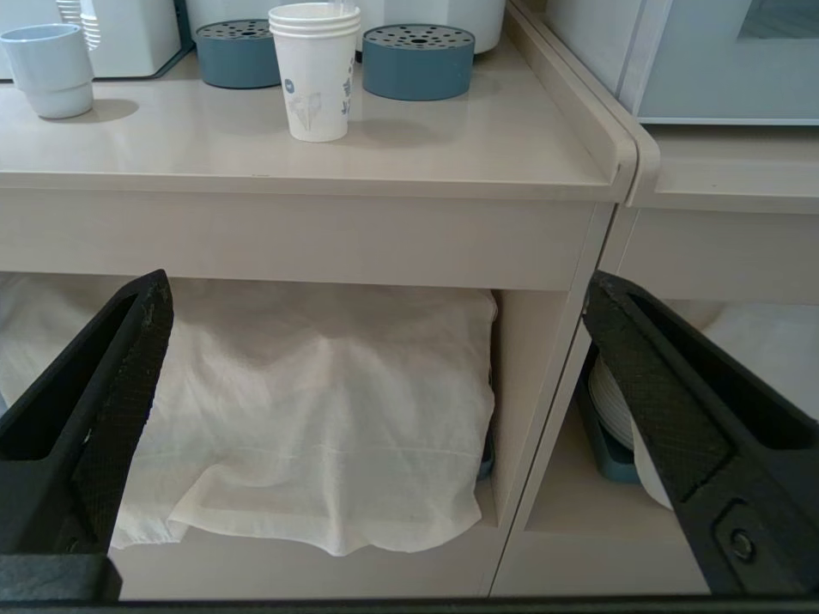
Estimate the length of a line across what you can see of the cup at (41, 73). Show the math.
Physical span ≈ 7.2 cm
Edges: (13, 81), (89, 60)
Apparent span = √((89 − 13)² + (81 − 60)²) = 79 px
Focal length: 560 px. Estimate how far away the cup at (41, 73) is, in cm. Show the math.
Distance from the camera = focal length × physical span / apparent span = 560 × 7.2 / 79 = 51.0 cm
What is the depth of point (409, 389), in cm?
71.7
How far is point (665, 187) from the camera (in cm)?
41.6
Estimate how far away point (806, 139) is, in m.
0.480
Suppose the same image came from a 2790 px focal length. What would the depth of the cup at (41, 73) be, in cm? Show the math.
Distance from the camera = focal length × physical span / apparent span = 2790 × 7.2 / 79 = 254.3 cm
